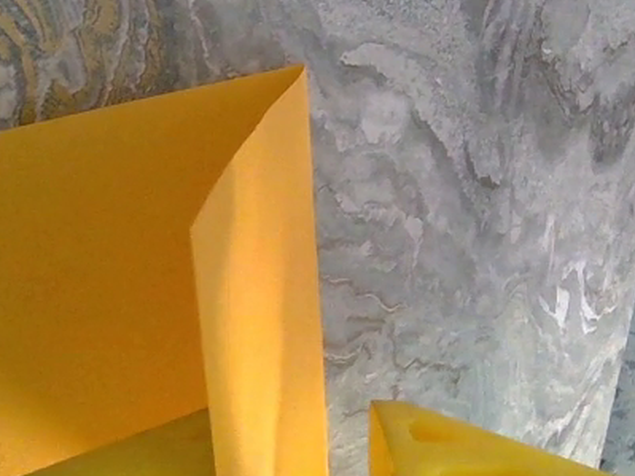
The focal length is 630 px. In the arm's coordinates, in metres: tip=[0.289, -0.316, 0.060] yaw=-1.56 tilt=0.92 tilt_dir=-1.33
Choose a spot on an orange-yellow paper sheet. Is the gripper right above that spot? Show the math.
Orange-yellow paper sheet: pixel (59, 287)
Going straight down, the gripper lands at: (155, 363)
Error right in the image ≈ -0.015 m
Error up in the image ≈ 0.018 m
Image right, in the arm's axes = (cos(yaw), sin(yaw)) = (cos(-1.56), sin(-1.56)) = (0.011, -1.000)
Image up, in the arm's axes = (-sin(yaw), cos(yaw)) = (1.000, 0.011)
Move = error right × image right + error up × image up = -0.015 × (0.011, -1.000) + 0.018 × (1.000, 0.011) = (0.018, 0.015) m
New position = tip + move = (0.289, -0.316) + (0.018, 0.015) = (0.307, -0.301) m
Length of the move = √(0.018² + 0.015²) = 0.023 m
Lined up (within 0.02 m)? 0.023 ≥ 0.02, so no
